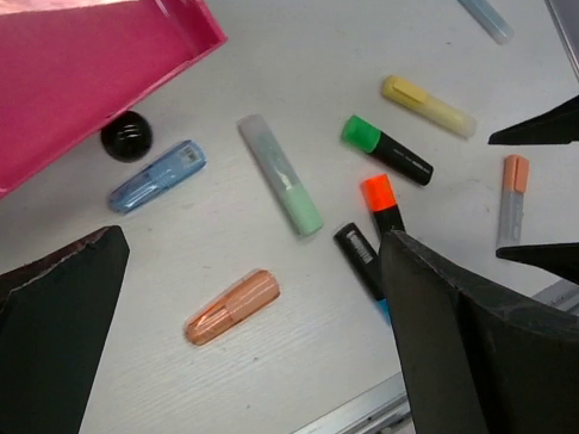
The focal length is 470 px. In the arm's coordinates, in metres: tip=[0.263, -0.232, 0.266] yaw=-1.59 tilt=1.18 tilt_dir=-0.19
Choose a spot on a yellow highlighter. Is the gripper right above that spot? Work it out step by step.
Yellow highlighter: pixel (399, 90)
Where the gripper would land: (144, 282)
Gap right in the picture ≈ 0.238 m
Gap up in the picture ≈ 0.199 m
Picture right, in the arm's axes = (cos(yaw), sin(yaw)) = (cos(-1.59), sin(-1.59)) = (-0.019, -1.000)
Picture up, in the arm's axes = (-sin(yaw), cos(yaw)) = (1.000, -0.019)
Move = gap right × picture right + gap up × picture up = 0.238 × (-0.019, -1.000) + 0.199 × (1.000, -0.019) = (0.194, -0.242) m
Target = tip + move = (0.263, -0.232) + (0.194, -0.242) = (0.457, -0.474) m
Length of the move = √(0.194² + (-0.242)²) = 0.310 m
Lined up (within 0.02 m)? 0.310 ≥ 0.02, so no
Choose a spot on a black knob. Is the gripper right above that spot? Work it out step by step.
Black knob: pixel (126, 137)
Where the gripper would land: (144, 282)
Gap right in the picture ≈ -0.031 m
Gap up in the picture ≈ 0.074 m
Picture right, in the arm's axes = (cos(yaw), sin(yaw)) = (cos(-1.59), sin(-1.59)) = (-0.019, -1.000)
Picture up, in the arm's axes = (-sin(yaw), cos(yaw)) = (1.000, -0.019)
Move = gap right × picture right + gap up × picture up = -0.031 × (-0.019, -1.000) + 0.074 × (1.000, -0.019) = (0.075, 0.030) m
Target = tip + move = (0.263, -0.232) + (0.075, 0.030) = (0.338, -0.202) m
Length of the move = √(0.075² + 0.030²) = 0.081 m
Lined up (within 0.02 m)? 0.081 ≥ 0.02, so no
